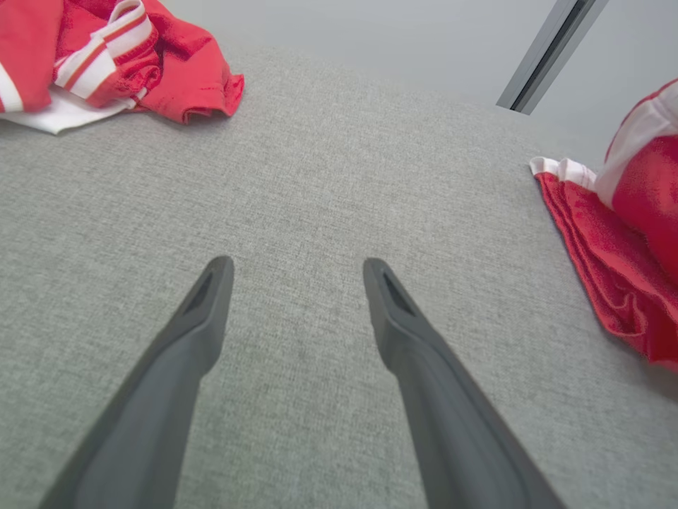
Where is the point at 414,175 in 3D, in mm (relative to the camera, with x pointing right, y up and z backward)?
(48, 50, -224)

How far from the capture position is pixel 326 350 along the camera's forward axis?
0.450ft

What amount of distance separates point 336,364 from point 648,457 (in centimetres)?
13.0

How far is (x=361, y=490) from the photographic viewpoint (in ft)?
0.371

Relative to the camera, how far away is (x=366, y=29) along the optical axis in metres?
0.600

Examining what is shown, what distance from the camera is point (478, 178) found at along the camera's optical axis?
24.1 cm

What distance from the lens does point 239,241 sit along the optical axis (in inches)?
6.28

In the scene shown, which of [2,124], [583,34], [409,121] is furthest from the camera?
[583,34]

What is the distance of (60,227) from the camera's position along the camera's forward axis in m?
0.142

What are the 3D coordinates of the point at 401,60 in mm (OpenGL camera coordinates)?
(114, 356, -630)

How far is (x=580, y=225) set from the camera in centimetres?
21.3

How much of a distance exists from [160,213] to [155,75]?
114 mm

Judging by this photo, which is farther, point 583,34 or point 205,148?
point 583,34

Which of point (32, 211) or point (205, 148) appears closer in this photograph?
point (32, 211)

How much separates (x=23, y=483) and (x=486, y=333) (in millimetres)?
175

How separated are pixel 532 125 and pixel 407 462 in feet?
1.095

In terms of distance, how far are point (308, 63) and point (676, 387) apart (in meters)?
0.342

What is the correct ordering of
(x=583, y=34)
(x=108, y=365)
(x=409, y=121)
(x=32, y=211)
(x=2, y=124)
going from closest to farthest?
1. (x=108, y=365)
2. (x=32, y=211)
3. (x=2, y=124)
4. (x=409, y=121)
5. (x=583, y=34)

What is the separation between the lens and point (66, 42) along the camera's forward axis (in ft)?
0.663

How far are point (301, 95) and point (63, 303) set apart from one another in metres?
0.219

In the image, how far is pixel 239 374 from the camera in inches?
4.89

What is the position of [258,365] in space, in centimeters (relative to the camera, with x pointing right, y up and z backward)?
(-3.0, -4.1, -12.8)

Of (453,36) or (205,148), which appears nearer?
(205,148)
